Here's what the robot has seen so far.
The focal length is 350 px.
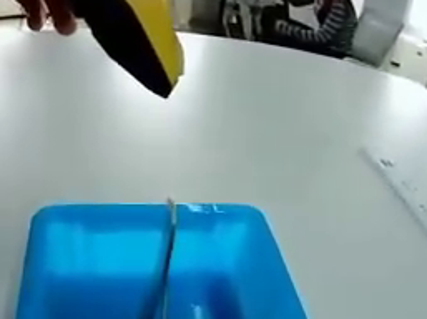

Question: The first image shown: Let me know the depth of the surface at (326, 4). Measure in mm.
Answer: 1813

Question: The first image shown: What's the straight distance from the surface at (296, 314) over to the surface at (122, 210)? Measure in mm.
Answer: 99

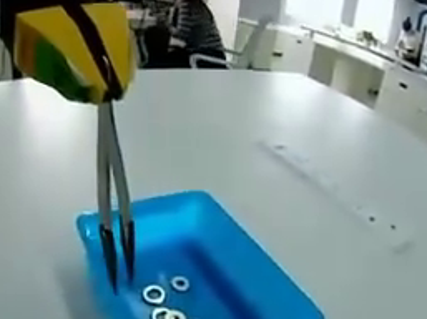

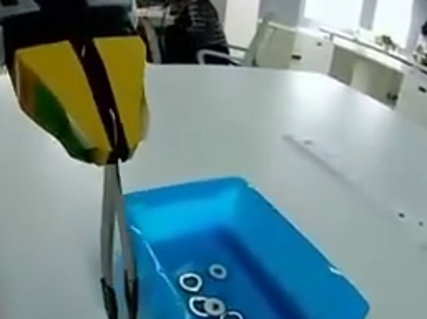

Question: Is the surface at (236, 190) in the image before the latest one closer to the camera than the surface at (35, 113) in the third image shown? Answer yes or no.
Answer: no

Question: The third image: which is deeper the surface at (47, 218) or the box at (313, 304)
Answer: surface at (47, 218)

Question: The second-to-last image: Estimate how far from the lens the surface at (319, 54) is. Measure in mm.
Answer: 3139

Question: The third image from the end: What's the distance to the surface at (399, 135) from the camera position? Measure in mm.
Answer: 507

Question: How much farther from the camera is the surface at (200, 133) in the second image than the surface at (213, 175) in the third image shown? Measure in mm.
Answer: 151

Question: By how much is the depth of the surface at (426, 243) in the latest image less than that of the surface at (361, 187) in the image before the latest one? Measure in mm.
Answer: 142

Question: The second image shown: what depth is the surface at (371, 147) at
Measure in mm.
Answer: 703

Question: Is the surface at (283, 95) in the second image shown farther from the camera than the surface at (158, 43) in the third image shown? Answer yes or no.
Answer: no

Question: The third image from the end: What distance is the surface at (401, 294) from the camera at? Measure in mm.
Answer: 231

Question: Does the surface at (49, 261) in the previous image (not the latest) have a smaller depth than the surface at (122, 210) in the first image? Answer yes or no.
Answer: no

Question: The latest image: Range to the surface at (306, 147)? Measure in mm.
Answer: 555

